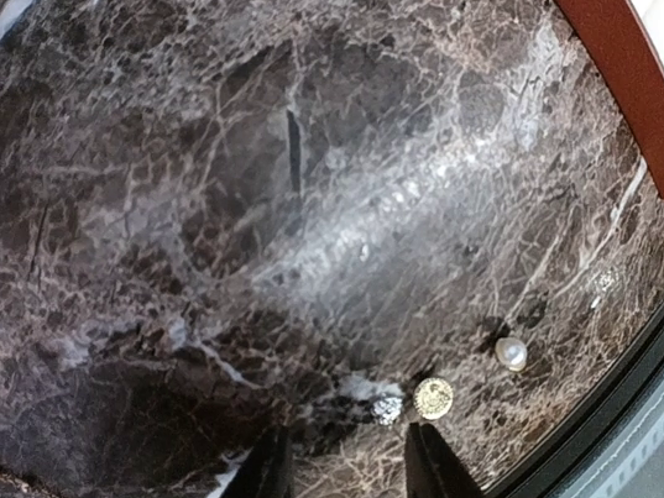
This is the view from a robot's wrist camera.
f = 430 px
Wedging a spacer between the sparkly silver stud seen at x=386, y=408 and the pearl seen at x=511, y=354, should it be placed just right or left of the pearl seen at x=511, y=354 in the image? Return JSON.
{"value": "left"}

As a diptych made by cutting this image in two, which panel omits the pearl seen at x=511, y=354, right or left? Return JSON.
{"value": "left"}

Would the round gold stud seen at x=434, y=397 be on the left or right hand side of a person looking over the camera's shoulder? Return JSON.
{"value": "right"}

